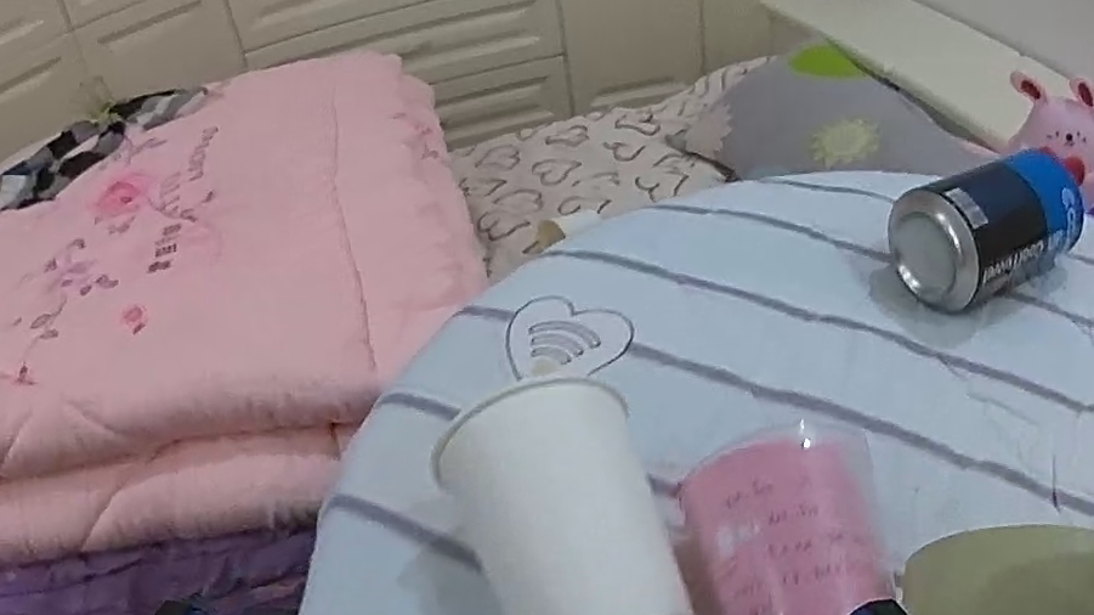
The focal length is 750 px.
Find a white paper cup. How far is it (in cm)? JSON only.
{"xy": [544, 477], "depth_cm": 22.7}
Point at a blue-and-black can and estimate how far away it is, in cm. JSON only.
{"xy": [963, 236], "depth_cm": 30.3}
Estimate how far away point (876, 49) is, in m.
1.208
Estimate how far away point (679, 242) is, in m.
0.403
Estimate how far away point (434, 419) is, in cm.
33.3
